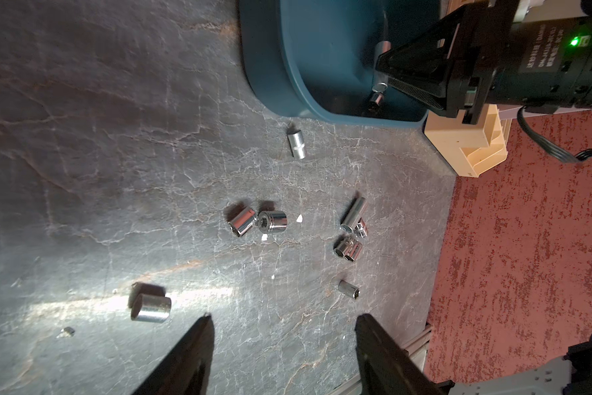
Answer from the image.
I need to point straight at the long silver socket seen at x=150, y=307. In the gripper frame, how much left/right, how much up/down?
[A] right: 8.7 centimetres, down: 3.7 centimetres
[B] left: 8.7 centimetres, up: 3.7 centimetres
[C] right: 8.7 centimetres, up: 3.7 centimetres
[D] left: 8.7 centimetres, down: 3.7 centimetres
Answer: D
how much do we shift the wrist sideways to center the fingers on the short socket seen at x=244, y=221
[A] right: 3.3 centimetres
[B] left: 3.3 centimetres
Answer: B
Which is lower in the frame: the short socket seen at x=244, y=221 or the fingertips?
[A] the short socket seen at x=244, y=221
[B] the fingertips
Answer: B
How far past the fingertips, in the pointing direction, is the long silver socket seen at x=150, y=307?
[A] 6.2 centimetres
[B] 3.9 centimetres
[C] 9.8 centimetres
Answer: B
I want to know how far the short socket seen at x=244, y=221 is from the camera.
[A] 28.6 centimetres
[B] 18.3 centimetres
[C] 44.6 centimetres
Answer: B
